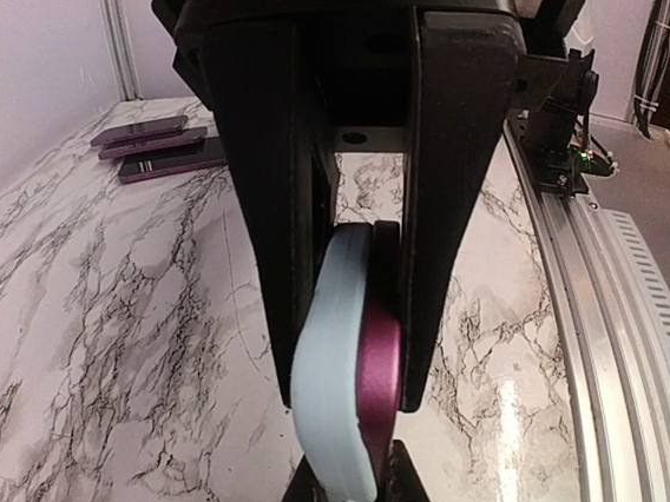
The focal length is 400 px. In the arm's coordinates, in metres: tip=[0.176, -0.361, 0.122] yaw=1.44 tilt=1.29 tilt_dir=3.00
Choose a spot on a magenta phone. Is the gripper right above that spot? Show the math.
Magenta phone: at (381, 356)
Where the gripper would land: (354, 459)
Error right in the image ≈ 0.006 m
Error up in the image ≈ 0.004 m
Image right, in the arm's axes = (cos(yaw), sin(yaw)) = (cos(1.44), sin(1.44)) = (0.130, 0.991)
Image up, in the arm's axes = (-sin(yaw), cos(yaw)) = (-0.991, 0.130)
Move = error right × image right + error up × image up = 0.006 × (0.130, 0.991) + 0.004 × (-0.991, 0.130) = (-0.003, 0.006) m
Goal = tip + move = (0.176, -0.361) + (-0.003, 0.006) = (0.173, -0.355) m
Length of the move = √((-0.003)² + 0.006²) = 0.007 m
Lined up (within 0.02 m)? 0.007 < 0.02, so yes
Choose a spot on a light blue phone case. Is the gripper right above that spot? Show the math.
Light blue phone case: at (326, 362)
Where the gripper would land: (354, 459)
Error right in the image ≈ -0.004 m
Error up in the image ≈ 0.000 m
Image right, in the arm's axes = (cos(yaw), sin(yaw)) = (cos(1.44), sin(1.44)) = (0.130, 0.991)
Image up, in the arm's axes = (-sin(yaw), cos(yaw)) = (-0.991, 0.130)
Move = error right × image right + error up × image up = -0.004 × (0.130, 0.991) + 0.000 × (-0.991, 0.130) = (-0.001, -0.004) m
Goal = tip + move = (0.176, -0.361) + (-0.001, -0.004) = (0.175, -0.365) m
Length of the move = √((-0.001)² + (-0.004)²) = 0.004 m
Lined up (within 0.02 m)? 0.004 < 0.02, so yes
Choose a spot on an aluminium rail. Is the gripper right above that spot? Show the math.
Aluminium rail: at (626, 315)
Where the gripper would land: (354, 459)
Error right in the image ≈ 0.221 m
Error up in the image ≈ 0.131 m
Image right, in the arm's axes = (cos(yaw), sin(yaw)) = (cos(1.44), sin(1.44)) = (0.130, 0.991)
Image up, in the arm's axes = (-sin(yaw), cos(yaw)) = (-0.991, 0.130)
Move = error right × image right + error up × image up = 0.221 × (0.130, 0.991) + 0.131 × (-0.991, 0.130) = (-0.101, 0.236) m
Goal = tip + move = (0.176, -0.361) + (-0.101, 0.236) = (0.075, -0.125) m
Length of the move = √((-0.101)² + 0.236²) = 0.257 m
Lined up (within 0.02 m)? 0.257 ≥ 0.02, so no
